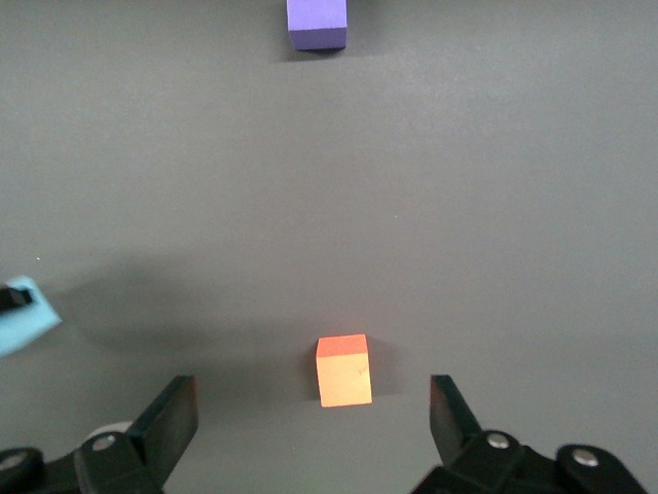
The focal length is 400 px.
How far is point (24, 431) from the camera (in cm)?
55.0
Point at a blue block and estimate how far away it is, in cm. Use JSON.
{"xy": [24, 318], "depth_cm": 42.8}
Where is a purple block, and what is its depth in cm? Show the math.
Position in the image: (317, 23)
Edge pixels: (287, 25), (346, 25)
Size in pixels = 346 - 287 = 59 px
True size ~ 6.2 cm
Depth = focal length * true size / size in pixels = 400 * 6.2 / 59 = 42.0 cm
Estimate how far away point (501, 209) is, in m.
0.489
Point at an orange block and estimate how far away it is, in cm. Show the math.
Position in the image: (342, 369)
Edge pixels: (339, 335), (346, 405)
Size in pixels = sqrt((346 - 339)**2 + (405 - 335)**2) = 70 px
True size ~ 8.4 cm
Depth = focal length * true size / size in pixels = 400 * 8.4 / 70 = 48.0 cm
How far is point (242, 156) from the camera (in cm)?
48.8
